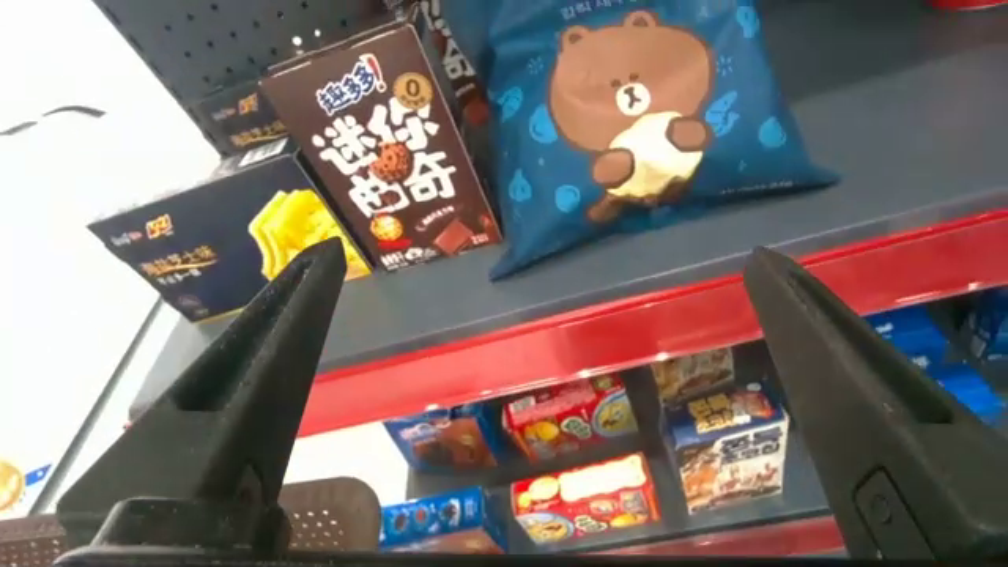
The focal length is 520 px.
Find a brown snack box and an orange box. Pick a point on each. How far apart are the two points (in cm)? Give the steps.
Brown snack box: at (355, 95), depth ≈ 27.3 cm
Orange box: at (578, 503), depth ≈ 53.4 cm
Difference across the image ≈ 35.8 cm
Depth difference = 53.4 - 27.3 = 26.1 cm
Straight-line distance = √(difference across the image² + depth difference²) = √(35.8² + 26.1²) = 44.3 cm
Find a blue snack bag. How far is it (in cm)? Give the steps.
Location: (646, 128)
Edges: (493, 135), (773, 83)
Size in the image = √((773 - 493)² + (135 - 83)²) = 285 px
Actual size ≈ 14.8 cm
Distance from the camera = focal length · actual size / size in the image = 520 · 14.8 / 285 = 27.0 cm
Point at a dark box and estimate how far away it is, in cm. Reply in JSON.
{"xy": [211, 241], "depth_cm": 34.5}
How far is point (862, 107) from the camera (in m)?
0.33
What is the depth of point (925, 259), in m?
0.26
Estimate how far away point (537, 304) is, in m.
0.30
